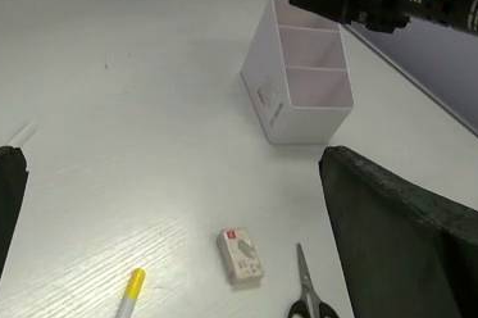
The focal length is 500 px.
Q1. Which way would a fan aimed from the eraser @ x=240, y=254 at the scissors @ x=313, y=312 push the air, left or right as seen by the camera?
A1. Right.

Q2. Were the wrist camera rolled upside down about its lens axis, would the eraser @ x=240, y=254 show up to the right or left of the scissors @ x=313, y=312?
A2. Right.

